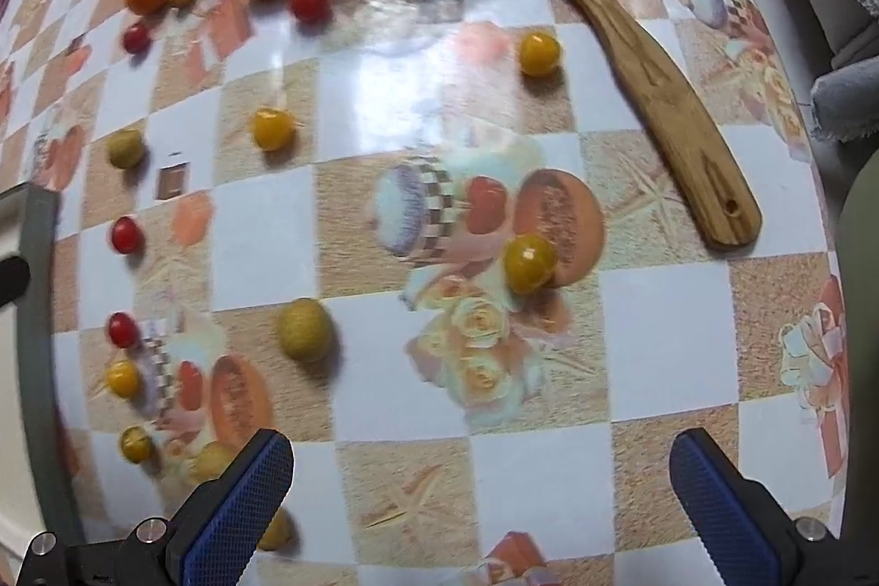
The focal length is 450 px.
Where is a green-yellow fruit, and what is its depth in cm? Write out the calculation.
Location: (301, 325)
Endpoints: (305, 298), (305, 361)
Size in the image = 361 - 298 = 63 px
Actual size ≈ 2.6 cm
Depth = focal length * actual size / size in the image = 450 * 2.6 / 63 = 18.6 cm
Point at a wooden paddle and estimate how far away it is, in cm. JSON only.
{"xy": [700, 160], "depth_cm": 17.9}
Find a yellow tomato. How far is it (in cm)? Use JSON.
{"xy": [537, 47], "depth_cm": 18.1}
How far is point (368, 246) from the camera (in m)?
0.198
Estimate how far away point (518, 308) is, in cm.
19.3
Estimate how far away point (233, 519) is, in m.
0.074
